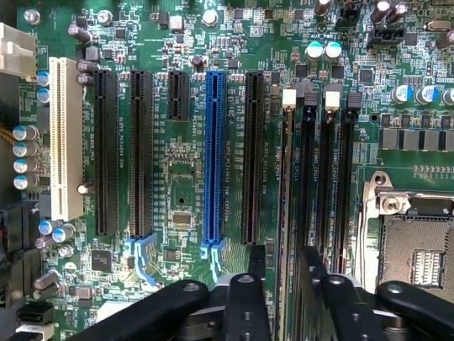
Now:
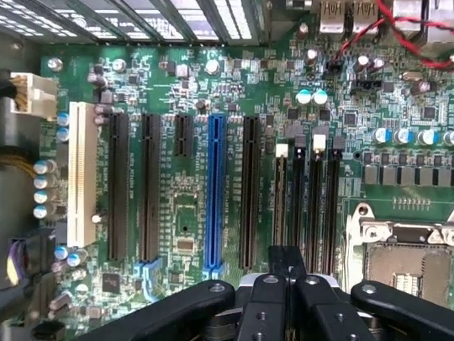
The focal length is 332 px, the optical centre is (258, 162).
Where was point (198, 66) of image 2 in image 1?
[194, 18]
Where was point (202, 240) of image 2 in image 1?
[200, 213]
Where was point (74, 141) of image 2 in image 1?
[55, 103]
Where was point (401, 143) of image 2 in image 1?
[425, 103]
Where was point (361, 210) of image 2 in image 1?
[377, 179]
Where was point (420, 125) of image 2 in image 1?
[447, 83]
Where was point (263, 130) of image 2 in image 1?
[268, 90]
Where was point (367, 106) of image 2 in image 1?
[386, 61]
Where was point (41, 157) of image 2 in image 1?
[21, 122]
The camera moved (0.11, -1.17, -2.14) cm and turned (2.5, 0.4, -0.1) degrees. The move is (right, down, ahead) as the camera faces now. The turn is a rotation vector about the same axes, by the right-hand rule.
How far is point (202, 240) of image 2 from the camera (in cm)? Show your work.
Match in image 1: (200, 213)
Lens distortion: small
Without the rotation = (200, 213) rotated by (-2.5, -0.4, 0.1) degrees = (197, 228)
Disparity in y = 228 - 240 = -12 px
Pixels from centre = 228 - 162 = 66 px
Depth = (focal length * move down - pixels from centre * move ahead) / disparity = (332 * (-1.17) - 66 * (-2.14)) / (-12) = (-388.44 - (-141.24)) / (-12) = -247.2 / (-12) = 20.6 cm
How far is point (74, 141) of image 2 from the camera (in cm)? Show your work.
Match in image 1: (55, 103)
Lens distortion: small
Without the rotation = (55, 103) rotated by (-2.5, -0.4, 0.1) degrees = (53, 117)
Disparity in y = 117 - 141 = -24 px
Pixels from centre = 117 - 162 = -45 px
Depth = (focal length * move down - pixels from centre * move ahead) / disparity = (332 * (-1.17) - (-45) * (-2.14)) / (-24) = (-388.44 - 96.3) / (-24) = -484.74 / (-24) = 20.2 cm
